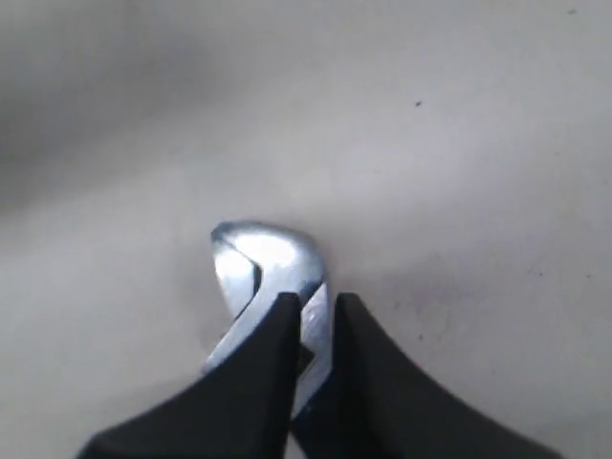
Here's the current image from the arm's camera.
Q: Camera distance of the spot at [362, 104]?
A: 32.5 cm
B: 8.8 cm
C: 16.9 cm
A: C
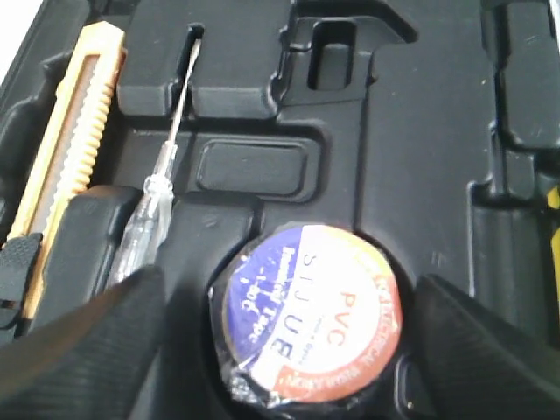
Q: Camera distance of the spot at [370, 146]?
A: 15.2 cm
B: 3.3 cm
C: 7.1 cm
A: A
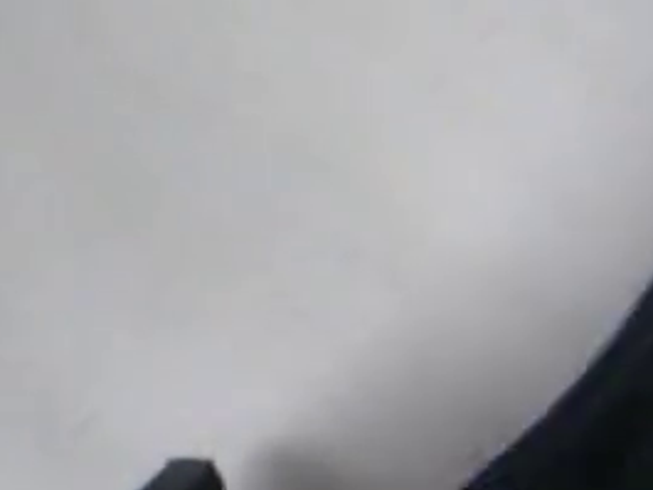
Q: Camera distance of the spot at [331, 57]?
A: 14.2 cm
B: 25.3 cm
C: 8.0 cm
A: A
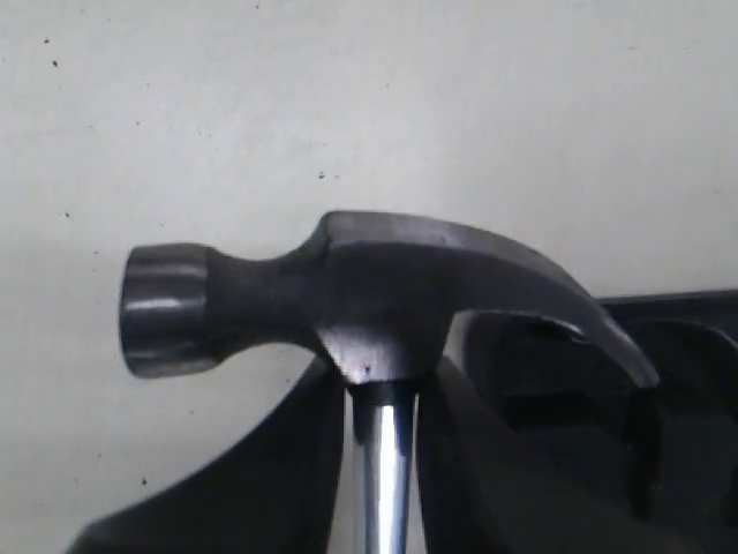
Q: Camera distance of the spot at [108, 493]?
A: 27.9 cm
B: 60.0 cm
C: 41.0 cm
D: 19.1 cm
A: D
